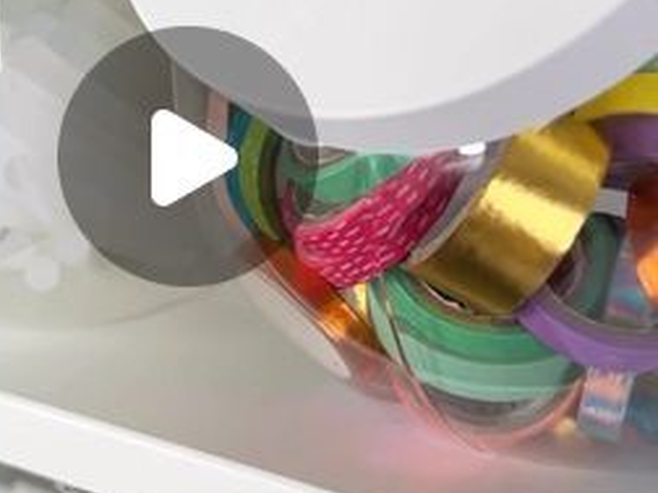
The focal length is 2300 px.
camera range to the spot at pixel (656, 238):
0.390 metres
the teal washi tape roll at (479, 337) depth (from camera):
0.410 metres
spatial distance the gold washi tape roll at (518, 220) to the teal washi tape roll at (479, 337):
0.027 metres
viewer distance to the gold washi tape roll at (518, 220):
0.393 metres
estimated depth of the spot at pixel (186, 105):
0.432 metres
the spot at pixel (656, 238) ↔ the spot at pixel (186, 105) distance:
0.093 metres
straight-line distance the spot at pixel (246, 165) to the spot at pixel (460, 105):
0.075 metres
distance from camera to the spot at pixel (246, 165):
0.429 metres
